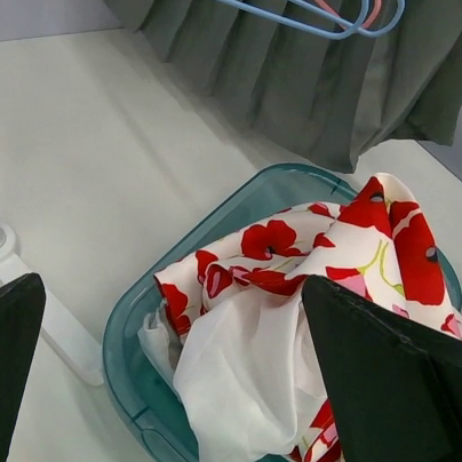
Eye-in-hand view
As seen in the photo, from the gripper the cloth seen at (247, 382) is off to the right.
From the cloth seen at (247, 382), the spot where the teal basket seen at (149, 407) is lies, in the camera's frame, 6.6 cm to the left, 3.1 cm down and 3.8 cm forward.
